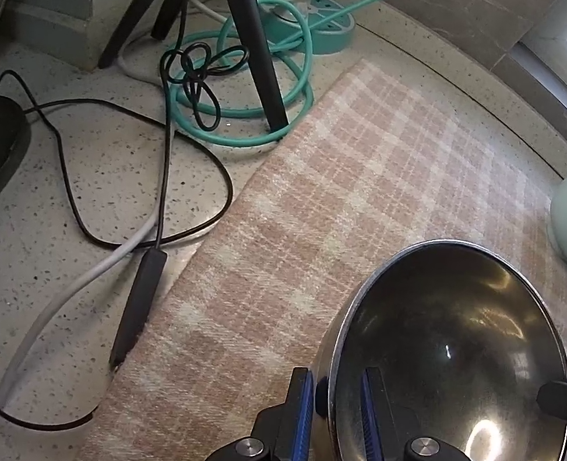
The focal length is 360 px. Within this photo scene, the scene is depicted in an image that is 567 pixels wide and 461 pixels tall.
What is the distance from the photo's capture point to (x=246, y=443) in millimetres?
74

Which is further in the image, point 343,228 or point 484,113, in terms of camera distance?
point 484,113

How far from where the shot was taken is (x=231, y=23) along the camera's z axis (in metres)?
0.253

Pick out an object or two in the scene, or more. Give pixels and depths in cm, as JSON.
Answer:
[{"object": "checked cloth", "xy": [344, 200], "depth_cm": 23.4}, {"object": "steel bowl", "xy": [452, 359], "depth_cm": 16.3}]

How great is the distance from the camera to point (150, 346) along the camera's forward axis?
16.1 centimetres

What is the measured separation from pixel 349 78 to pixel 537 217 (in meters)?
0.231

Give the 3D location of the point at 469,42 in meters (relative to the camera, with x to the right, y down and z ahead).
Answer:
(0.229, -0.260, 0.381)

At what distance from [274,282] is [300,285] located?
0.61 inches

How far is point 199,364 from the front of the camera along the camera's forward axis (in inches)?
6.59

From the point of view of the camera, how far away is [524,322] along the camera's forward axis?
158 millimetres

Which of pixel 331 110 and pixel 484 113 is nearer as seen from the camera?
pixel 331 110

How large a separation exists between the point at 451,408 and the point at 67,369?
8.60 inches

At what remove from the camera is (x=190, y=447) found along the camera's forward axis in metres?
0.148

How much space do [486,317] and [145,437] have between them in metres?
0.188

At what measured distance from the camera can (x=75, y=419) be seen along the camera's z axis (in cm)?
16.1

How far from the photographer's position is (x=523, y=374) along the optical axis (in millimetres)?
153

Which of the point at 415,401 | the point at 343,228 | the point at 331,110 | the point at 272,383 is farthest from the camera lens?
the point at 331,110

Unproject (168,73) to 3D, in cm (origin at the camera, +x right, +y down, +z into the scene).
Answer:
(-8.2, -11.0, 22.4)
